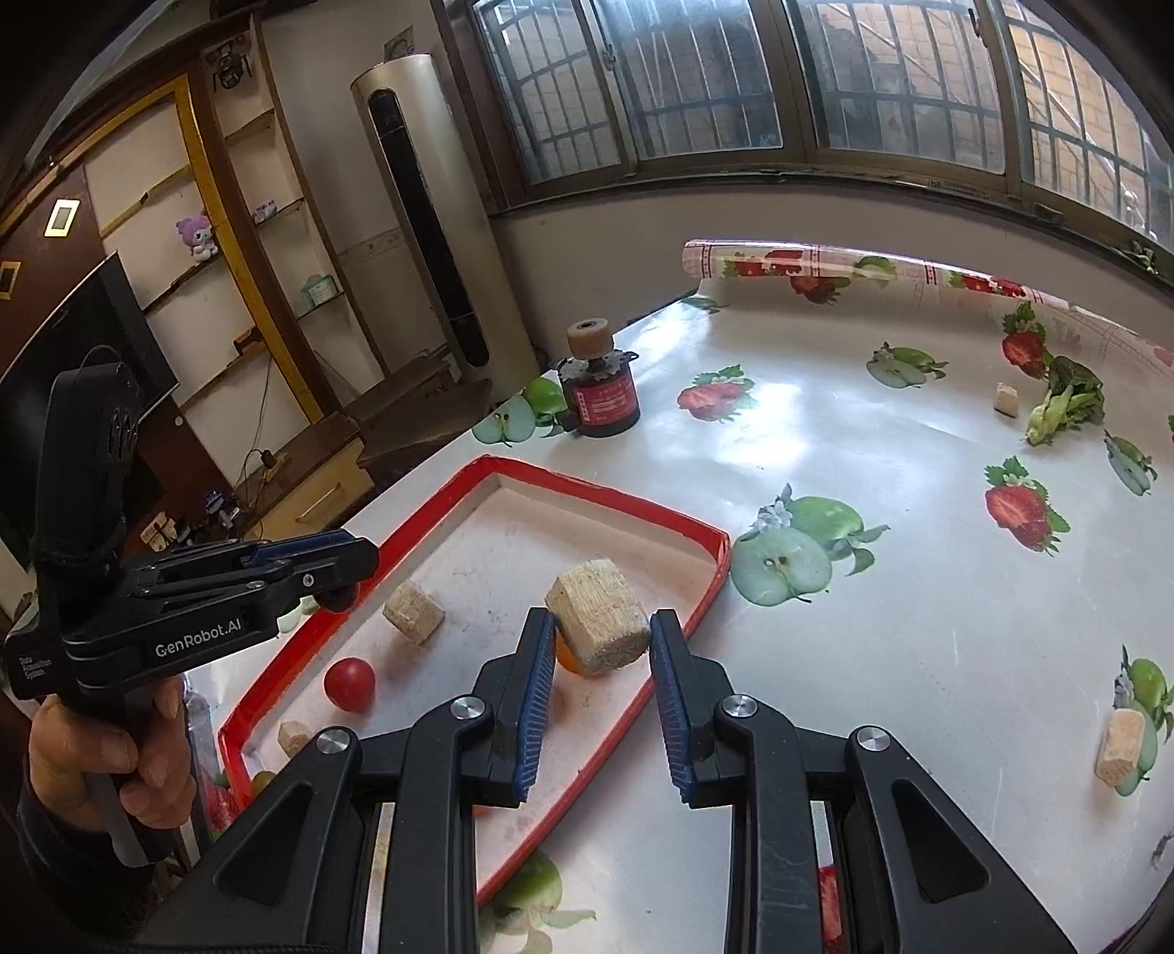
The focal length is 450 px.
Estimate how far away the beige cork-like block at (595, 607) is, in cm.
13.0
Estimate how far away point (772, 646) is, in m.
0.205
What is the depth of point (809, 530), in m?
0.249
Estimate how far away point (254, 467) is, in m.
1.600
